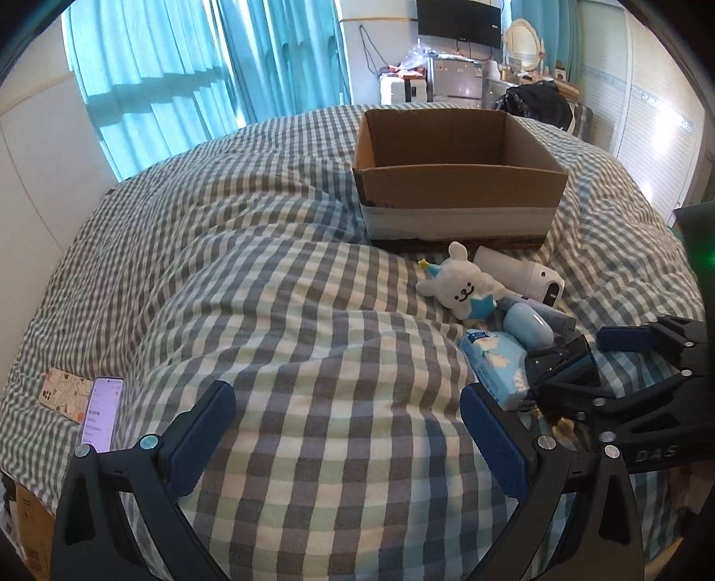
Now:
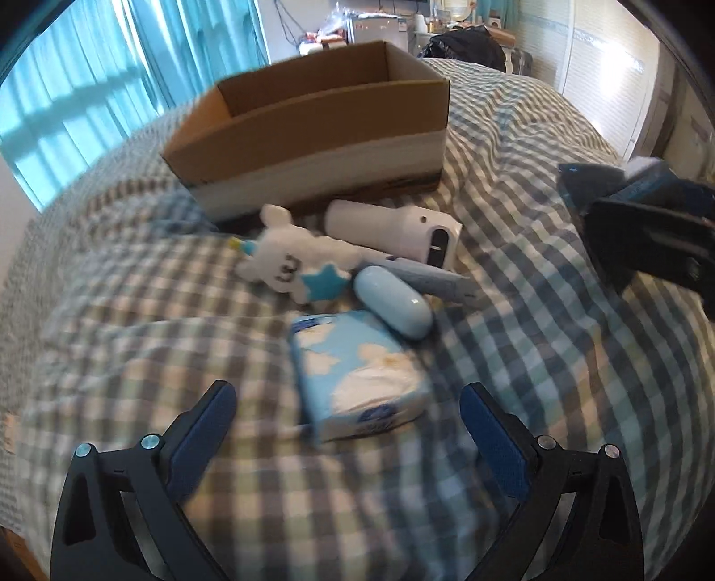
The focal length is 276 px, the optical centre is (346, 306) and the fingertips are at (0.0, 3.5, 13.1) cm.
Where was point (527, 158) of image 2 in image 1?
[602, 232]
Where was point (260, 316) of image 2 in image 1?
[439, 322]
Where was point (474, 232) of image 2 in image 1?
[567, 286]
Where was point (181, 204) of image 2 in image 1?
[334, 213]
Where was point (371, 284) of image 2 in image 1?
[522, 315]
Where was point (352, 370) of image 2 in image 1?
[519, 366]
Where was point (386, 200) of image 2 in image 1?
[506, 251]
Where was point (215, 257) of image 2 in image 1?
[395, 270]
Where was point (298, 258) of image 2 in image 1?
[473, 285]
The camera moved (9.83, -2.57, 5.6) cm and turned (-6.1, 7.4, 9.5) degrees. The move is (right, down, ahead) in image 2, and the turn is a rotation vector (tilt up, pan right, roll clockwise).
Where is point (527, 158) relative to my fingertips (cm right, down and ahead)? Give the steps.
Match in image 1: (602, 232)
Lens distortion: too large to triangulate
Depth ≈ 19.1 cm
Right of the camera ≈ 17.1 cm
Down from the camera ≈ -14.0 cm
From the fingertips = (right, down, depth) − fingertips = (17.1, -14.0, 19.1) − (0.0, 3.5, 13.1) = (17.1, -17.5, 6.0) cm
Between the fingers? no
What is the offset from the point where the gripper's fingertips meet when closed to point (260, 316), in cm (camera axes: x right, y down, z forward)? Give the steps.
Match in image 1: (439, 322)
Lens distortion: small
With the camera's turn undone = (439, 322) rotated by (6.1, -7.4, -9.5) degrees = (400, 280)
Disparity in x = 400 − 260 = 140 px
Pixels from centre = 400 − 346 = 54 px
Depth = (focal length × move right − pixels from centre × move ahead) / disparity = (276 × 9.83 − 54 × 5.6) / 140 = (2713.08 − 302.4) / 140 = 2410.68 / 140 = 17.2 cm
Right of the camera = (x − centre x) × depth / focal length = (260 − 346) × 17.2 / 276 = -5.4 cm
Down from the camera = (y − centre y) × depth / focal length = (316 − 306) × 17.2 / 276 = 0.6 cm
From the fingertips = (right, down, depth) − fingertips = (-5.4, 0.6, 17.2) − (0.0, 3.5, 13.1) = (-5.4, -2.9, 4.1) cm
Between the fingers? no
